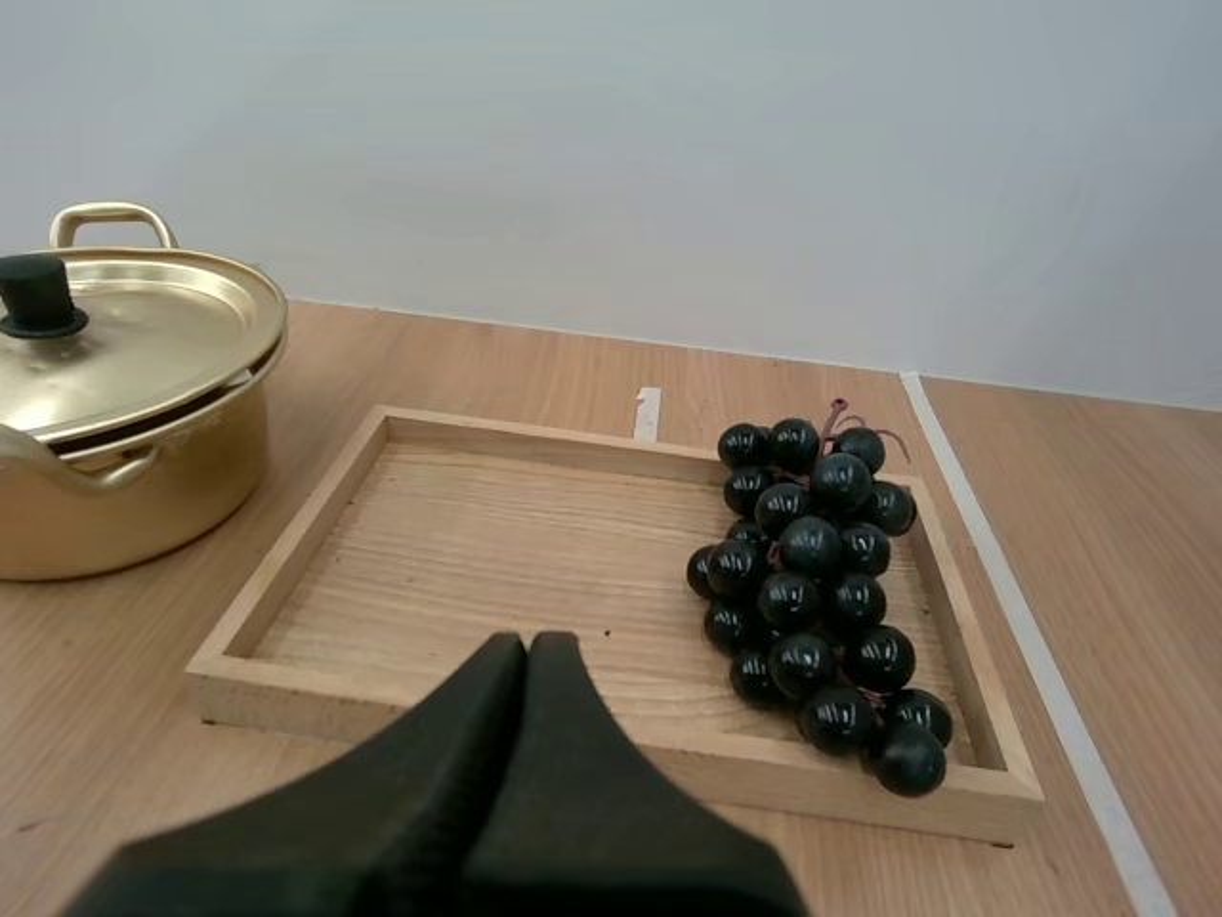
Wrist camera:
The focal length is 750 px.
<question>The grapes near 812,591 would end up on which side, left or right, if the picture were turned through 180°?
[A] left
[B] right</question>
<answer>[A]</answer>
<question>Dragging the pot near 115,411 to the left in the image: toward the centre or away from the centre?
[A] away from the centre
[B] toward the centre</question>
<answer>[A]</answer>
